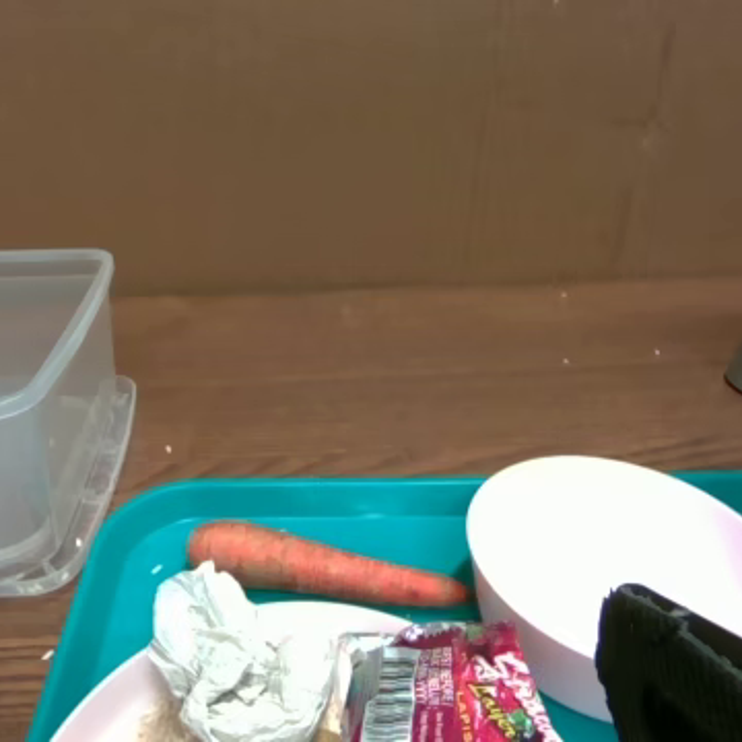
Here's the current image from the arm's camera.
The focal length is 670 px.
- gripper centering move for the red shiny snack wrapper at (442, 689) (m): 0.05 right; 0.11 down
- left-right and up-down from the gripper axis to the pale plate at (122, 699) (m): 0.06 left; 0.15 down
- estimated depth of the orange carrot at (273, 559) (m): 0.30
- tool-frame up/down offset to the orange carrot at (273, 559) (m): 0.13 down
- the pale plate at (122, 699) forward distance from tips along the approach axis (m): 0.10
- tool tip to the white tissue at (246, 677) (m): 0.15
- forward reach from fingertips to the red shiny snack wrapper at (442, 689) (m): 0.07
